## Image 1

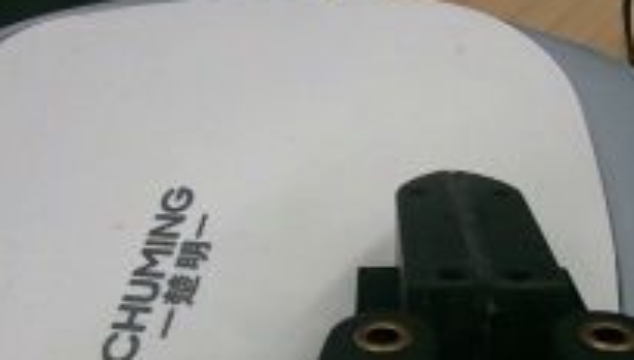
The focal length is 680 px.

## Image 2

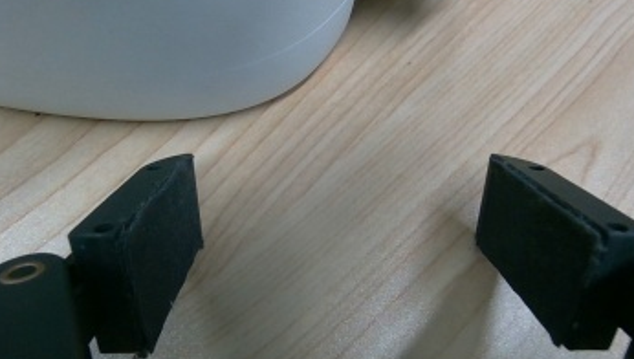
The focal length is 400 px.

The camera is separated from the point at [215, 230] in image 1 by 126mm.
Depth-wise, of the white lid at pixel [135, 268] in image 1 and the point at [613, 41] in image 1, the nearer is the white lid at pixel [135, 268] in image 1.
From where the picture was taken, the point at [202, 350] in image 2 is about 88mm away.
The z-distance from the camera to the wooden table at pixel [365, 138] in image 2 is 115mm.
